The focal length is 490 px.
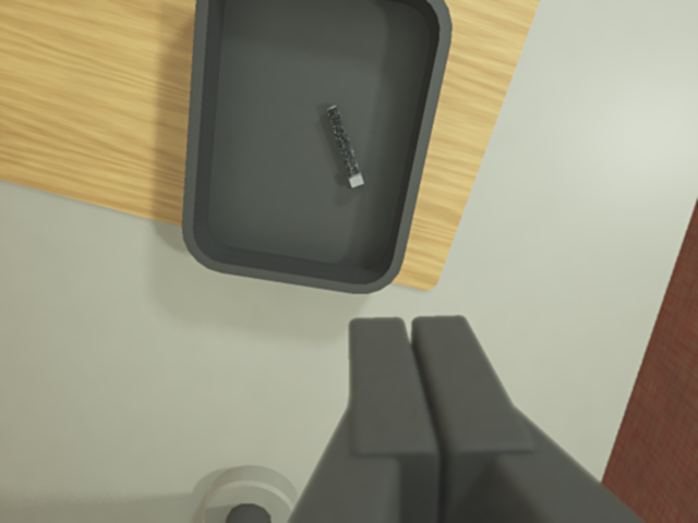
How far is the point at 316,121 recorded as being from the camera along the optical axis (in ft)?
1.180

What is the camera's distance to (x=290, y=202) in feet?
1.243

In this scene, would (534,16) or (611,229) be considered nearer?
(534,16)

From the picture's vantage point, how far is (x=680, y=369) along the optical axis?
2.179ft

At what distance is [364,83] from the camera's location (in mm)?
351

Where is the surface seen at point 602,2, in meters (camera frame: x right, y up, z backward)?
(0.177, 0.180, -0.340)

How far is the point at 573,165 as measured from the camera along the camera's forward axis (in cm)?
37.6

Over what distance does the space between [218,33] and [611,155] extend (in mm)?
302

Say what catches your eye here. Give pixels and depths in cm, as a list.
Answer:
- bolt [346, 151]: 35.5 cm
- tray [289, 147]: 36.6 cm

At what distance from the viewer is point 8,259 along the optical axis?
1.312 ft

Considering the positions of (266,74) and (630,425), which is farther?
(630,425)

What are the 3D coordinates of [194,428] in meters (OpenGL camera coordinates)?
(-0.143, -0.156, -0.453)

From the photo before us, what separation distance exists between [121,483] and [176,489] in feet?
0.173

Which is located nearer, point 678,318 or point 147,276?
point 147,276

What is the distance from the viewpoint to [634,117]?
14.34 inches

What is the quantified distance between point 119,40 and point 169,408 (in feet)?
1.008

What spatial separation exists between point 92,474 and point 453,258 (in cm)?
39.9

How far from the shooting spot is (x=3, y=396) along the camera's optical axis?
1.449 feet
